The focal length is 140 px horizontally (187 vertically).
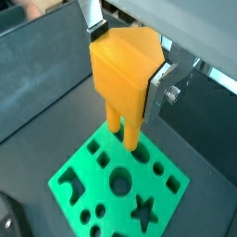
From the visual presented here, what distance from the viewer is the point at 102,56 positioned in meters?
0.129

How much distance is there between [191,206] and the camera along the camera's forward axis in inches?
13.62

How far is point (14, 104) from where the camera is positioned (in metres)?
0.459

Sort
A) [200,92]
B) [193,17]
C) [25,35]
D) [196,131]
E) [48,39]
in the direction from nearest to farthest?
[193,17] < [200,92] < [196,131] < [25,35] < [48,39]

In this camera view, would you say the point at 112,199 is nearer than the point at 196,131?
Yes

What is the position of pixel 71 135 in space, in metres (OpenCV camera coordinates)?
(-0.138, 0.040, 0.452)

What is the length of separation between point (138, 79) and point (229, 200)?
394 millimetres

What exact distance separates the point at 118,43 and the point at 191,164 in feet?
1.196

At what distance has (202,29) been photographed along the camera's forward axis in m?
0.060

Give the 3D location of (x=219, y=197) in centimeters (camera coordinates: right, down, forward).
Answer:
(25.7, 14.7, 35.4)

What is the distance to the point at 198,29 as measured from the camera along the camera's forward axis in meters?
0.061

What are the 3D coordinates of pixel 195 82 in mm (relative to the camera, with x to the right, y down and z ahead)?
(190, -63, 340)

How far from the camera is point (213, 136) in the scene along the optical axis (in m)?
0.359

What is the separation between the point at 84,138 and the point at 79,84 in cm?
18.9

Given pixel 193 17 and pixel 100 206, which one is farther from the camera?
pixel 100 206

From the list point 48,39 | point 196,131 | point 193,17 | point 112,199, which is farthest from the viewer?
point 48,39

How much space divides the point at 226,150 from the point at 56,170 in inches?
17.27

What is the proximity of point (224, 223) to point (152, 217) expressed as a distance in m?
0.173

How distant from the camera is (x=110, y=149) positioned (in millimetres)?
368

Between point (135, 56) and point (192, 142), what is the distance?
0.364 m

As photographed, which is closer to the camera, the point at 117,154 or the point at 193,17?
the point at 193,17

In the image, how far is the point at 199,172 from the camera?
38.4 centimetres

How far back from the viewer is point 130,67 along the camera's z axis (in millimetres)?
118
